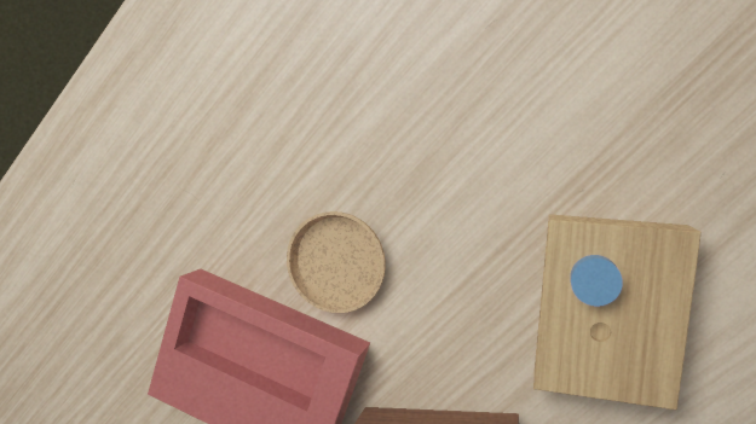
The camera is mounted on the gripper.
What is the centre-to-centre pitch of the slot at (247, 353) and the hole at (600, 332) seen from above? around 19.4 centimetres
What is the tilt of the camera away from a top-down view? around 16°
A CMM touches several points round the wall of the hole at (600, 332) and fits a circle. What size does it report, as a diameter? around 1.0 centimetres
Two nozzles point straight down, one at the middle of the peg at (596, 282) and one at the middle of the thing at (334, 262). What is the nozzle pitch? around 13.9 centimetres
